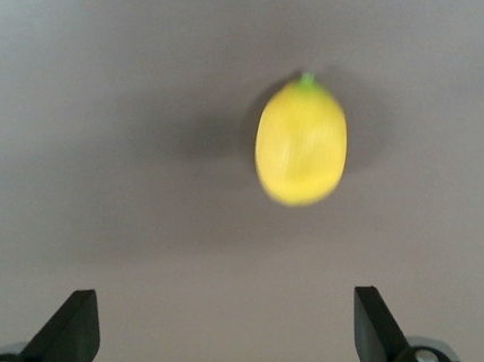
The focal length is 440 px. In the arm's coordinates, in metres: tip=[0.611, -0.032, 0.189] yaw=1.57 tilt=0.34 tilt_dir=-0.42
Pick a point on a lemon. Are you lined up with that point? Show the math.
Lemon: at (302, 127)
Spot straight below the gripper: (265, 145)
Error right in the image ~ 0.022 m
Error up in the image ~ 0.013 m
Image right, in the arm's axes = (cos(yaw), sin(yaw)) = (cos(1.57), sin(1.57)) = (0.001, 1.000)
Image up, in the arm's axes = (-sin(yaw), cos(yaw)) = (-1.000, 0.001)
Move = error right * image right + error up * image up = 0.022 * (0.001, 1.000) + 0.013 * (-1.000, 0.001) = (-0.013, 0.022) m
Goal = tip + move = (0.611, -0.032) + (-0.013, 0.022) = (0.598, -0.010) m
Distance to move = sqrt((-0.013)**2 + 0.022**2) = 0.026 m
Lined up (within 0.02 m)? 0.026 >= 0.02, so no
